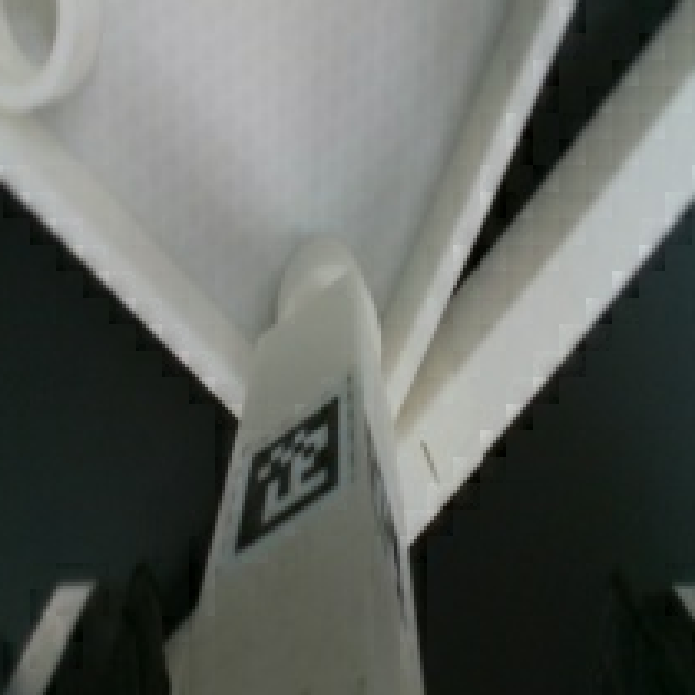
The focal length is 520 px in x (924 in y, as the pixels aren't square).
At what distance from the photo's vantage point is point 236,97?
6.63 inches

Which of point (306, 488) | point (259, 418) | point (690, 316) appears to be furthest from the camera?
point (690, 316)

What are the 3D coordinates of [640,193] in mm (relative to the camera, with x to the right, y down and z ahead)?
(94, -28, 167)

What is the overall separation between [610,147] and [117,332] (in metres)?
0.170

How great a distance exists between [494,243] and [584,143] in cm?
3.6

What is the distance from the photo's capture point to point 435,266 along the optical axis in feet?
0.541

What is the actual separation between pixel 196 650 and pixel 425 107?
13.0cm

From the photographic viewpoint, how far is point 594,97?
18.8 cm

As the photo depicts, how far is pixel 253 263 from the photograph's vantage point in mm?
179

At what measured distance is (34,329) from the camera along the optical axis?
0.176 m

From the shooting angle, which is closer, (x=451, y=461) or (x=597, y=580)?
(x=451, y=461)

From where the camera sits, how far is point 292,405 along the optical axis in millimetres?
115

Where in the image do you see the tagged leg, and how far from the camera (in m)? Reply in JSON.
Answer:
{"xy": [302, 478], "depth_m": 0.096}

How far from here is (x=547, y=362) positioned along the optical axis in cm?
17.2

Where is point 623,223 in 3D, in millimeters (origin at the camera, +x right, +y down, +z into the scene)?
(89, -22, 167)

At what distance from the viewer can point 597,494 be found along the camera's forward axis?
220mm

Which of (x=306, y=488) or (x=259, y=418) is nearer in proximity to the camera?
(x=306, y=488)

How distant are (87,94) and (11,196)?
0.106 feet
